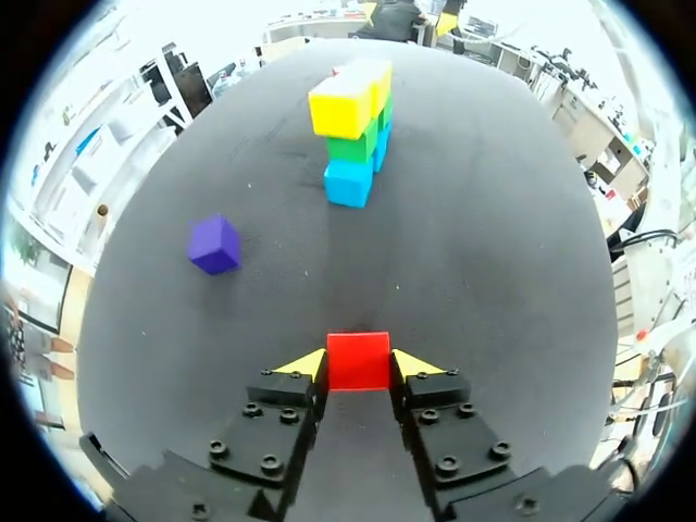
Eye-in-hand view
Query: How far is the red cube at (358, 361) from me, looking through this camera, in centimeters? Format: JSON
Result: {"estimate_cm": 10.4}
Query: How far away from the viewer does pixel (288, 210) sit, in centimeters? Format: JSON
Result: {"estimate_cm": 18.0}
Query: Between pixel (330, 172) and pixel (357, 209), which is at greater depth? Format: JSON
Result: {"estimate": "pixel (357, 209)"}
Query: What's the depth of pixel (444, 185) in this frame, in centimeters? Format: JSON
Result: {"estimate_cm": 19.0}
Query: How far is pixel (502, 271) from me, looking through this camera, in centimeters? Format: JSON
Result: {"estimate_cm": 15.8}
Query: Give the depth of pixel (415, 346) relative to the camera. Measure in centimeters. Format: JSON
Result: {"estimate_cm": 14.0}
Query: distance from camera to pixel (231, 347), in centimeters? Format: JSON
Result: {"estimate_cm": 13.9}
